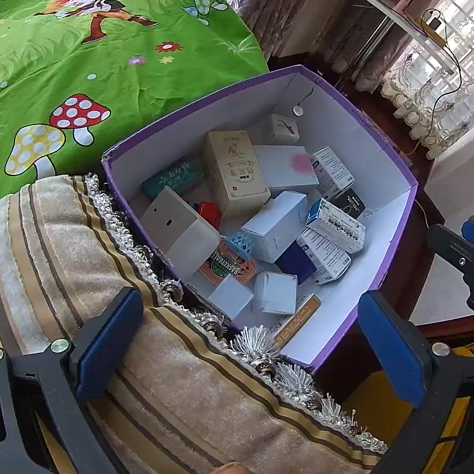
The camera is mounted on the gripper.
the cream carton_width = 2.5 inches.
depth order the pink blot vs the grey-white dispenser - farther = The pink blot.
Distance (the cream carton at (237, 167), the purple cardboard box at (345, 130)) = 7.1 inches.
